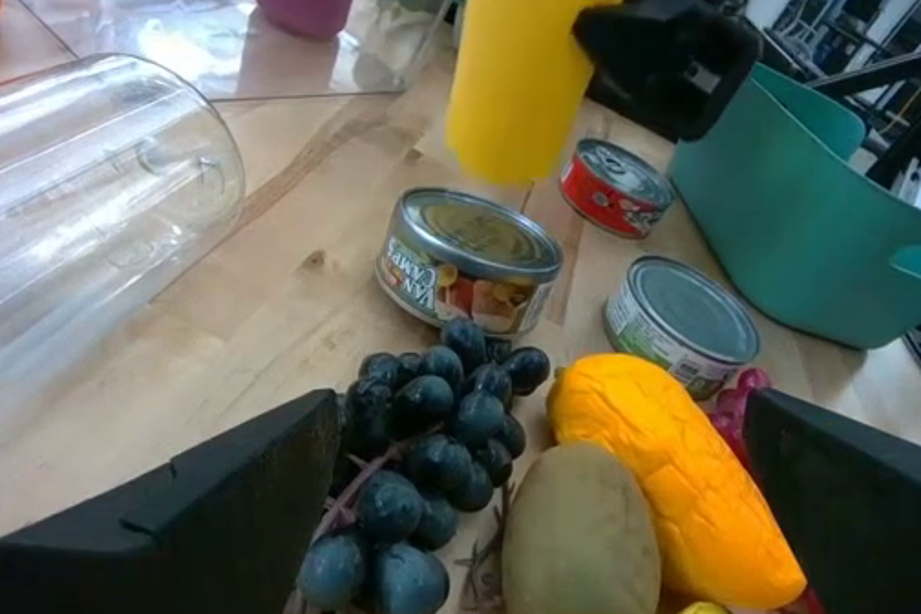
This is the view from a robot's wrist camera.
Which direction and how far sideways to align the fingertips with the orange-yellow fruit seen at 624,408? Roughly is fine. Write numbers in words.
Right: thirty-nine millimetres.
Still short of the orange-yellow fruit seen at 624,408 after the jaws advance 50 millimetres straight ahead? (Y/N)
Y.
